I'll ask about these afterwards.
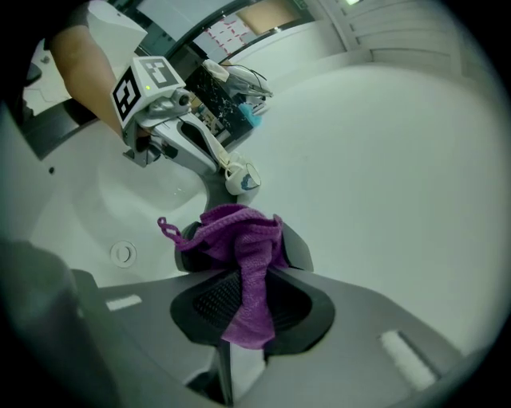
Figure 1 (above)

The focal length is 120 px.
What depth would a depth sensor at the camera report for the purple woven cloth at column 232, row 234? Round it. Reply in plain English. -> The depth is 9 cm.
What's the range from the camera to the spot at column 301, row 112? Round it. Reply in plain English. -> That's 54 cm.
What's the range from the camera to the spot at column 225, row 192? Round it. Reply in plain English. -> The spot at column 225, row 192 sits about 36 cm away.
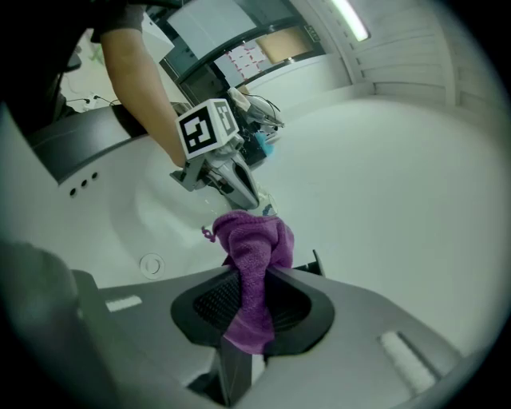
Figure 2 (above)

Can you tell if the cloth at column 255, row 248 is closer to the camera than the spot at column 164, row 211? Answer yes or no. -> yes
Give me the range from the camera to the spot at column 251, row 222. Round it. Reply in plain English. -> That's 10 cm.
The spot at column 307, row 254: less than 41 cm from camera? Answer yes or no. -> yes
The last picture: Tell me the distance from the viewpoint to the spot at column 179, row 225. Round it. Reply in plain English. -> Its depth is about 30 cm.
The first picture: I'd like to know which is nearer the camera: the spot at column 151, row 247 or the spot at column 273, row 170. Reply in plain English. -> The spot at column 151, row 247 is nearer the lens.
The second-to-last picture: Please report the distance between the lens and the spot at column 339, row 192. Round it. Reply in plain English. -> I'd estimate 22 cm.
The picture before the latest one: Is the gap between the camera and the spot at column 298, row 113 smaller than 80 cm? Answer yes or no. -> yes
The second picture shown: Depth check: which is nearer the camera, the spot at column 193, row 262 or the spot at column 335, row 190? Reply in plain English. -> The spot at column 193, row 262 is nearer.
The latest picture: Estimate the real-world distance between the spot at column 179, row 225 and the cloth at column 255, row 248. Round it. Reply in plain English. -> Around 30 cm, point to point.
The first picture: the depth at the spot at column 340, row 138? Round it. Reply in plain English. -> Estimated at 29 cm.
